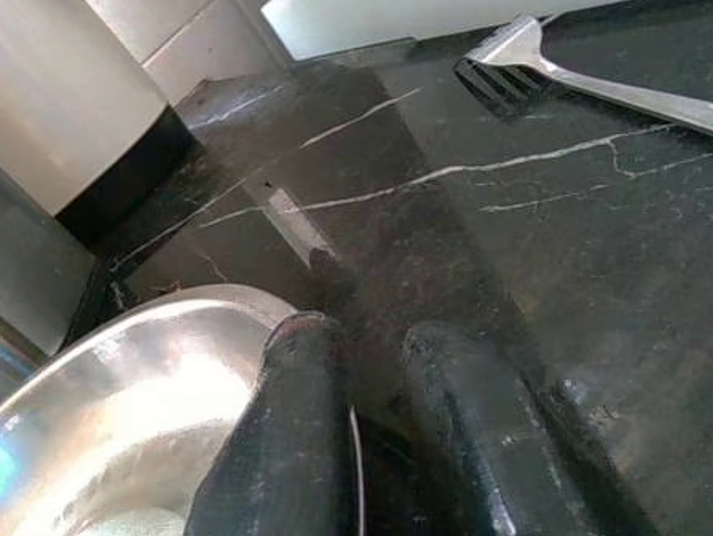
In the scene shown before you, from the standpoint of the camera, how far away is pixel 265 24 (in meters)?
0.63

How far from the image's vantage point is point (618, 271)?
0.411ft

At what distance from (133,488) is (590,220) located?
13.3cm

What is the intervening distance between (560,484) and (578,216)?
9.2 cm

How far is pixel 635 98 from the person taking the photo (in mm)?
177

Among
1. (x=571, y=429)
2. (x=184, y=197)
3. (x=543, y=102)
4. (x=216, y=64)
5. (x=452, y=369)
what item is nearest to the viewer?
(x=452, y=369)

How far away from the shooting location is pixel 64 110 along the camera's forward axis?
0.39m

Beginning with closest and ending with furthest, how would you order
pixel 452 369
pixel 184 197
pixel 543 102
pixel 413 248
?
pixel 452 369 < pixel 413 248 < pixel 543 102 < pixel 184 197

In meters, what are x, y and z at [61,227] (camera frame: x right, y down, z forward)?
(-0.161, -0.022, 0.335)

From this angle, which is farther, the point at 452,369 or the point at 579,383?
the point at 579,383

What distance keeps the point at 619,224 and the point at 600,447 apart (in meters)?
0.05

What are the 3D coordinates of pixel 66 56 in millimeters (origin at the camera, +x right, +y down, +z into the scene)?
(-182, -132, 390)

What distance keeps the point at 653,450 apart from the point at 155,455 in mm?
123

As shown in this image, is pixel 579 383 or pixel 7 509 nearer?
pixel 579 383

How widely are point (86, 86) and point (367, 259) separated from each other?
0.996ft

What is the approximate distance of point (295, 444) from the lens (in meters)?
0.06

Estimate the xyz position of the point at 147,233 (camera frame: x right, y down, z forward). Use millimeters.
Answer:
(-121, -20, 361)

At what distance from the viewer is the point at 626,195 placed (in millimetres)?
139

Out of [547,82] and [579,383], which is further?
[547,82]

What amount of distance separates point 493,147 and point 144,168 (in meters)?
0.30

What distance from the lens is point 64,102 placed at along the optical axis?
0.39 metres

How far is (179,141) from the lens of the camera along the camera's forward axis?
17.68 inches

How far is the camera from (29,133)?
1.235 ft
